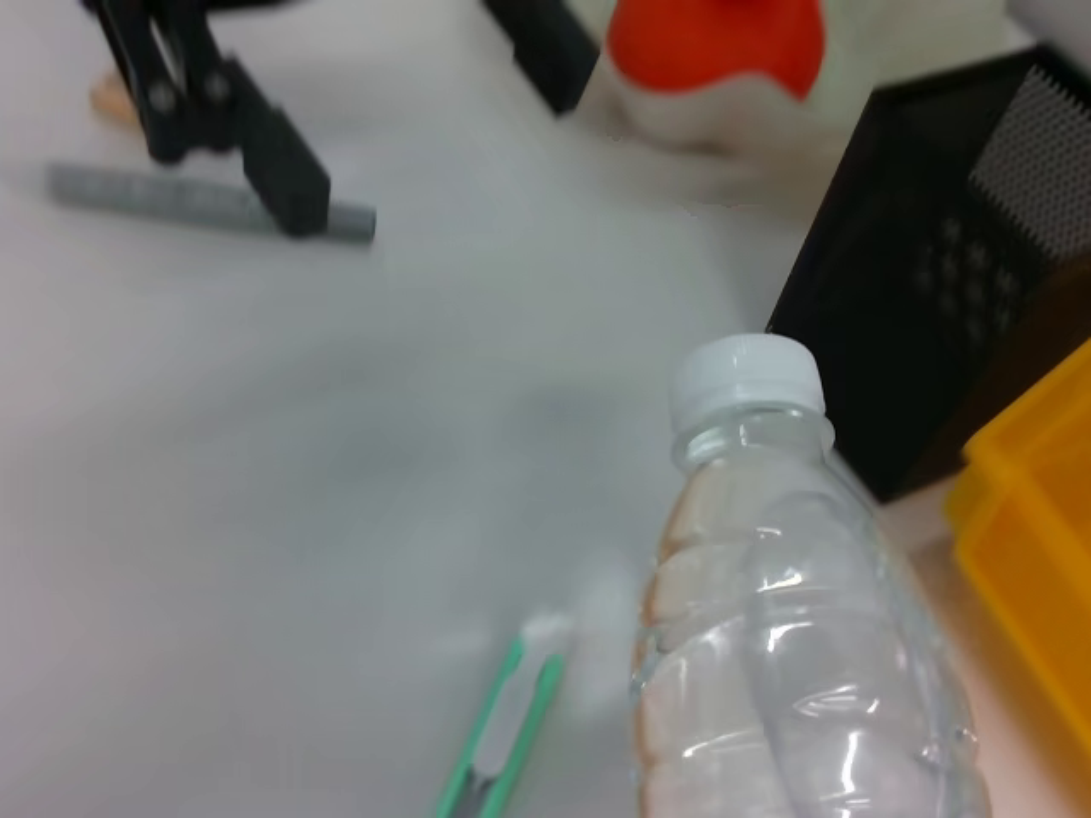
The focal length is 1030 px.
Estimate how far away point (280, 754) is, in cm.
26.6
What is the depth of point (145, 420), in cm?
32.0
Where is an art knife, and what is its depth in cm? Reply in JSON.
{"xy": [503, 731], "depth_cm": 26.6}
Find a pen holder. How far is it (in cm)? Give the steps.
Pixel: (940, 288)
Edge pixels: (860, 476), (1055, 51)
Size in the image = sqrt((1055 - 860)^2 + (476 - 51)^2) = 468 px
Actual size ≈ 14.0 cm
Distance from the camera = focal length * actual size / size in the image = 1030 * 14.0 / 468 = 30.8 cm
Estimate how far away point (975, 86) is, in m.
0.304
